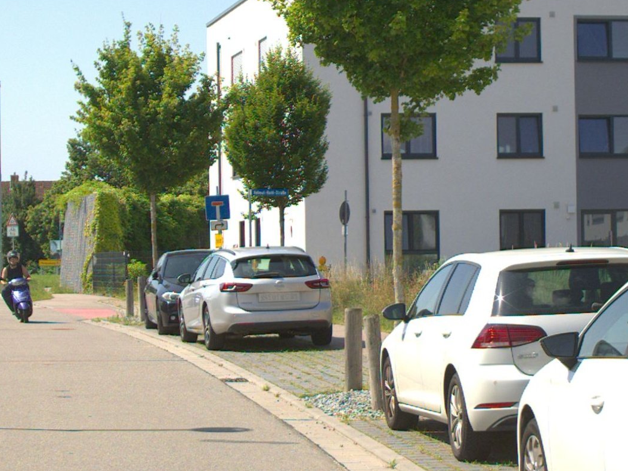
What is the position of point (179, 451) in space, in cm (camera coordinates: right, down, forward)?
(-100, 161, 1523)

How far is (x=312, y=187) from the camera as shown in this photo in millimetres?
50633

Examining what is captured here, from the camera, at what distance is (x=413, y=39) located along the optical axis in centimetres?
1901

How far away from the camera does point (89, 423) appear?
1778cm

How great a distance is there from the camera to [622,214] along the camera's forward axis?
203ft

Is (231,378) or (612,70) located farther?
(612,70)

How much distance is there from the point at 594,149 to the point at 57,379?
3953cm

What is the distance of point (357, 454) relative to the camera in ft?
50.4

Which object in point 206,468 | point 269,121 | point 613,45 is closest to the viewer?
point 206,468

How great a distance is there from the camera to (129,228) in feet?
245

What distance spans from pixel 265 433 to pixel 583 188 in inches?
1780

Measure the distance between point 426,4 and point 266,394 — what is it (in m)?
5.02

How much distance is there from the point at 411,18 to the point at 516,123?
4229cm

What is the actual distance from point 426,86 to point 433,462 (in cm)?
563

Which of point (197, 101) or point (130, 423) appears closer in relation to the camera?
point (130, 423)

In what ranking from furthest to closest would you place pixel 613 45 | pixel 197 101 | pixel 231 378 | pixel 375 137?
1. pixel 613 45
2. pixel 375 137
3. pixel 197 101
4. pixel 231 378

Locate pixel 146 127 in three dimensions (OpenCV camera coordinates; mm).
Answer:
(-3401, -2185, 41365)

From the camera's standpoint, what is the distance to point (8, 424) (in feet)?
57.9

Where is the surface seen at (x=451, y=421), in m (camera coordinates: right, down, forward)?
(1.02, 1.36, 15.08)

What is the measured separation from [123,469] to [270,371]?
429 inches

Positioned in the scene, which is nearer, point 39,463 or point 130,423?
point 39,463

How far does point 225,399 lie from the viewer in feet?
68.1

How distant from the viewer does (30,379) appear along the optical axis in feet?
78.2
